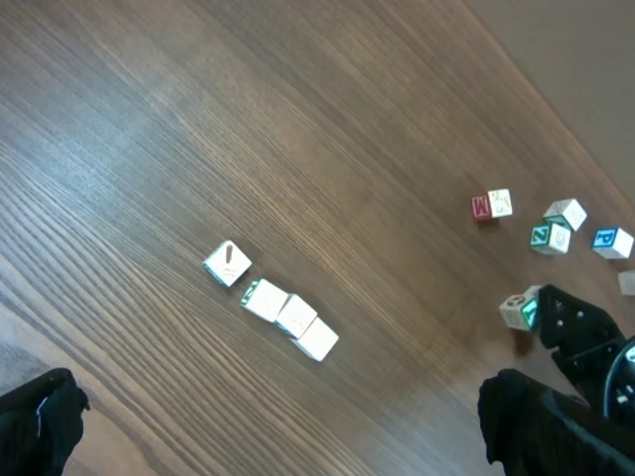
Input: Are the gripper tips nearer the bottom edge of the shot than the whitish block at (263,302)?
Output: yes
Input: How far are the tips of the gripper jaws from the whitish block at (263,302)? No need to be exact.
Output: 30cm
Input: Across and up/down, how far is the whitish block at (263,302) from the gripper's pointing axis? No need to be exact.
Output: 2cm left, 15cm down
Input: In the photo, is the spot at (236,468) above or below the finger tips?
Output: below
